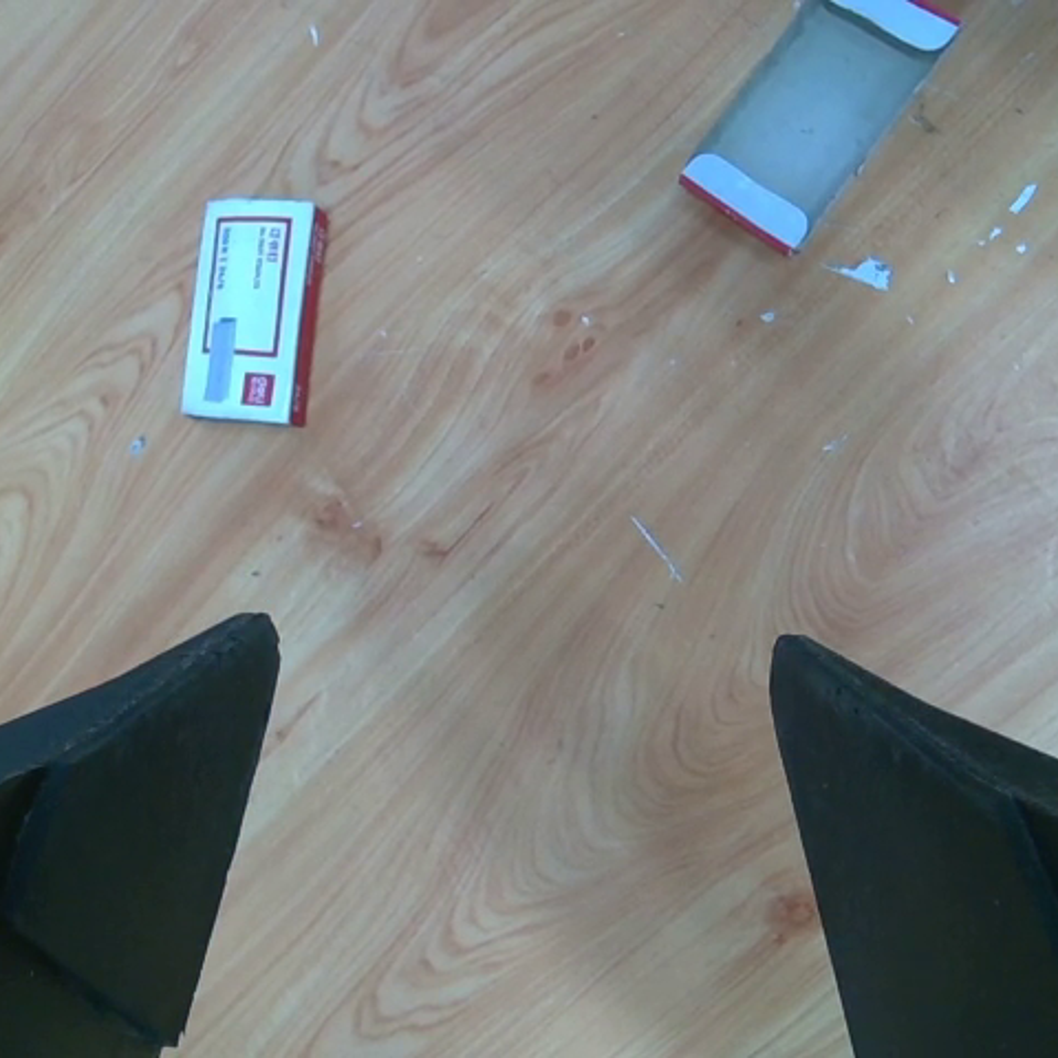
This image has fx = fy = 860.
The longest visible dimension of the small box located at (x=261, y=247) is 3 inches.
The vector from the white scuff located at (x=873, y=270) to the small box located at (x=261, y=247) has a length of 7 inches.
